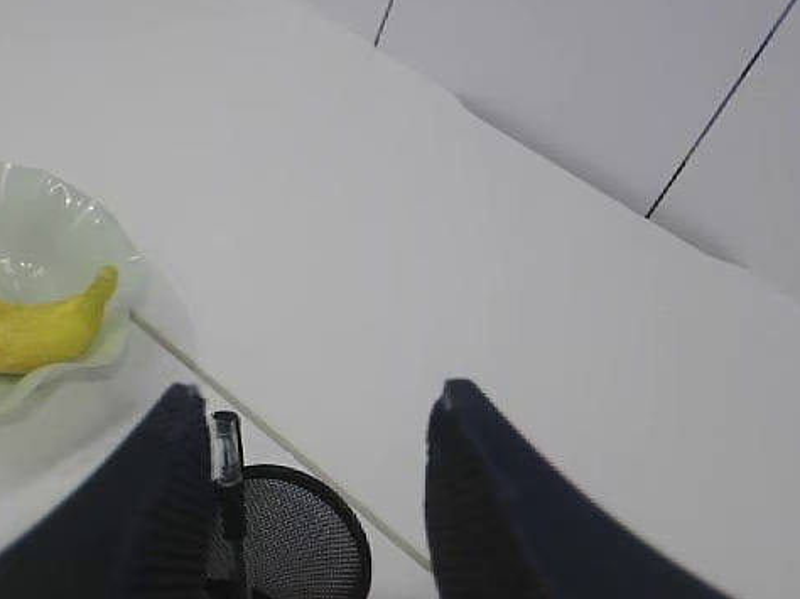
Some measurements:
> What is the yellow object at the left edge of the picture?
It looks like a banana, possibly a toy one.
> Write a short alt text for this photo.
A gripper's two dark fingers above a white surface with a mesh cup and a yellow banana in a pale dish.
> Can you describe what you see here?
I see a white surface with a pale, wavy-edged dish holding a yellow banana, a black mesh cup with a pen in it, and a thin pale strip running diagonally, with my two dark gripper fingers in the foreground.
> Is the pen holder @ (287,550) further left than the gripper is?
yes
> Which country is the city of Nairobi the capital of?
Nairobi is the capital of Kenya.
